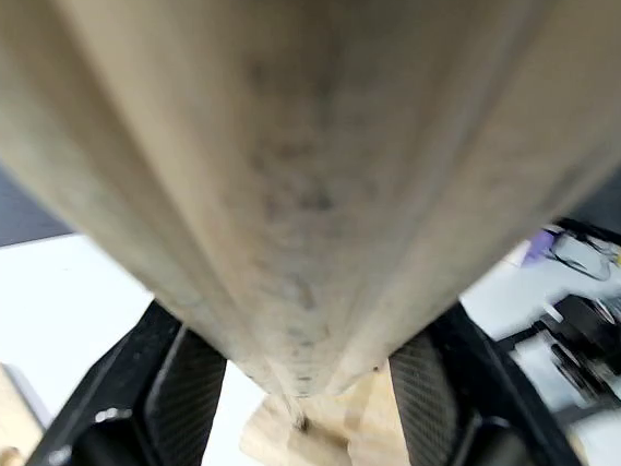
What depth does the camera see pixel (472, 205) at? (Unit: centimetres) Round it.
4 centimeters
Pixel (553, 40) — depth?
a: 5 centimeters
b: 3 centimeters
b
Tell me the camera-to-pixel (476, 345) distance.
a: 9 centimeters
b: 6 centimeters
b
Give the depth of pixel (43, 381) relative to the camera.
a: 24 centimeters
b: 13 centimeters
a
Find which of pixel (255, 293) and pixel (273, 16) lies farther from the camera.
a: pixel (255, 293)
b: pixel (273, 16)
a
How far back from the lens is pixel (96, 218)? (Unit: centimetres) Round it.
4 centimeters
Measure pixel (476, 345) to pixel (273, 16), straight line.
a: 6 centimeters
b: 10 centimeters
a
